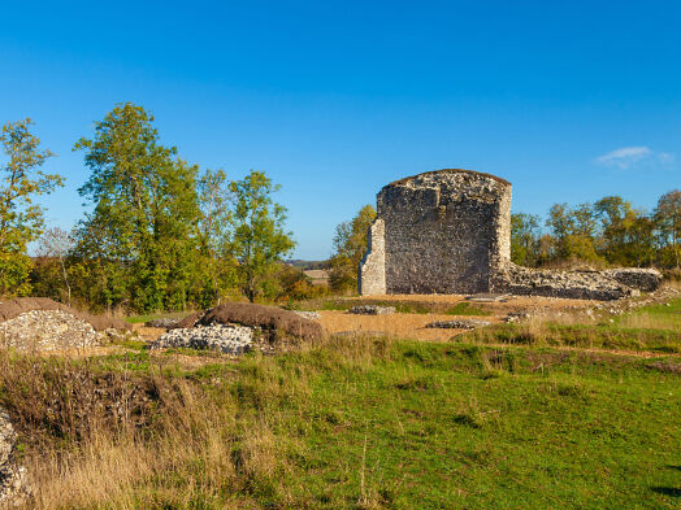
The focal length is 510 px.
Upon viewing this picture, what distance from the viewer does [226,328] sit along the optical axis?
513 inches

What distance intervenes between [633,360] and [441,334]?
5342 mm

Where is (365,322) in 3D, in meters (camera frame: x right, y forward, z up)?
(0.72, 16.98, -2.21)

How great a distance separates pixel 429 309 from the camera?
20844mm

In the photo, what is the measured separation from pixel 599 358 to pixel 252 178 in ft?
82.1

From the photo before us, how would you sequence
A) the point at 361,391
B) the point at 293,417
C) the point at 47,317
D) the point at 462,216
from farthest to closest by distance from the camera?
the point at 462,216
the point at 47,317
the point at 361,391
the point at 293,417

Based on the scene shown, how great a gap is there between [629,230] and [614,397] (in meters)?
49.8

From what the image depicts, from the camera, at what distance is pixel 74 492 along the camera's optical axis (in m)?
5.10

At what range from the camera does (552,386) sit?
26.6ft

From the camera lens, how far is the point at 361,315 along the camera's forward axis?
19.3 meters

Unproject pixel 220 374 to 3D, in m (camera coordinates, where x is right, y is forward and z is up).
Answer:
(-2.23, 9.08, -2.18)

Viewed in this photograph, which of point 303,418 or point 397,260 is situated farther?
point 397,260

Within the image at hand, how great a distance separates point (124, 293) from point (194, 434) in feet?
64.9

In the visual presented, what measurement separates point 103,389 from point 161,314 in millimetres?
12595

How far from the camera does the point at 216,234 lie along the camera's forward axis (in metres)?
30.7

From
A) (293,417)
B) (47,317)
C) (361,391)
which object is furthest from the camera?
(47,317)

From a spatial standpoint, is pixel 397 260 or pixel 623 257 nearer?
pixel 397 260

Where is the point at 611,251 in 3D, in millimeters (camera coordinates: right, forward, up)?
(25918, 53909, 437)

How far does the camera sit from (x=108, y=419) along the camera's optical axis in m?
7.59

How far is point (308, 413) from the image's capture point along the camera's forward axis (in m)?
7.47

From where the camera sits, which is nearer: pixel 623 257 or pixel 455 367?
pixel 455 367

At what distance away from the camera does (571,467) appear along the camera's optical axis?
5600 millimetres

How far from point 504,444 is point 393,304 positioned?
15.6 meters
